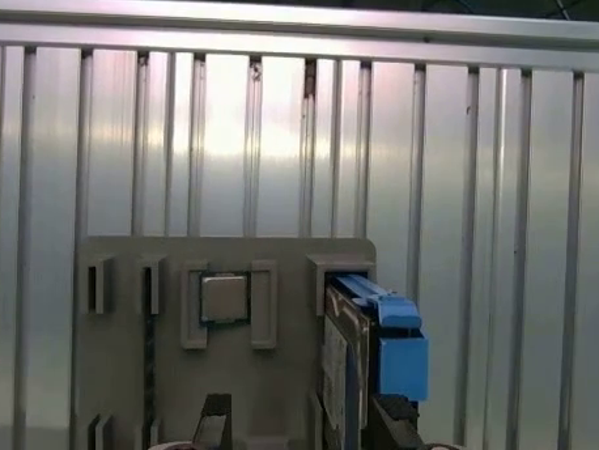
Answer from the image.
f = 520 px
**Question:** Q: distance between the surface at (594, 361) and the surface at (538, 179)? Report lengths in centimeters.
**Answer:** Straight-line distance, the surface at (594, 361) to the surface at (538, 179): 14 cm.

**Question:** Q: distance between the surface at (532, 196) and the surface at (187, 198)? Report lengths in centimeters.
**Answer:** Straight-line distance, the surface at (532, 196) to the surface at (187, 198): 25 cm.

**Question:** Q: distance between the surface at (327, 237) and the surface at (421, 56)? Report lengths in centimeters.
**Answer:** Straight-line distance, the surface at (327, 237) to the surface at (421, 56): 15 cm.

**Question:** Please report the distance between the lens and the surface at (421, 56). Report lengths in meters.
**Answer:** The camera is separated from the surface at (421, 56) by 0.38 m.

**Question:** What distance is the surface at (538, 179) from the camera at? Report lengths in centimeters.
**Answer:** The camera is separated from the surface at (538, 179) by 39 cm.

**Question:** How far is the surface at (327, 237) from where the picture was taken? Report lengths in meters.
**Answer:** The z-distance from the camera to the surface at (327, 237) is 0.38 m.

